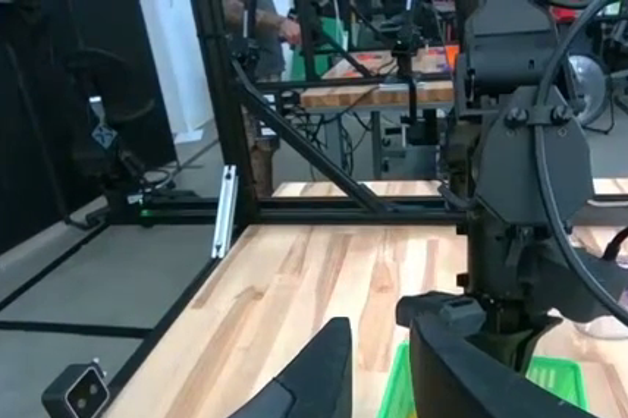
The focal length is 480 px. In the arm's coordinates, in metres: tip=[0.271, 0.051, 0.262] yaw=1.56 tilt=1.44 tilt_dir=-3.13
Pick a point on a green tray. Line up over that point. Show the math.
Green tray: at (553, 374)
Spot straight below the gripper: below the picture
Error right in the picture ≈ 0.138 m
Error up in the picture ≈ 0.220 m
Picture right, in the arm's axes = (cos(yaw), sin(yaw)) = (cos(1.56), sin(1.56)) = (0.011, 1.000)
Picture up, in the arm's axes = (-sin(yaw), cos(yaw)) = (-1.000, 0.011)
Move = error right × picture right + error up × picture up = 0.138 × (0.011, 1.000) + 0.220 × (-1.000, 0.011) = (-0.218, 0.140) m
Target = tip + move = (0.271, 0.051) + (-0.218, 0.140) = (0.053, 0.191) m
Distance to move = √((-0.218)² + 0.140²) = 0.259 m
Lined up before the move (within 0.02 m)? 0.259 ≥ 0.02, so no
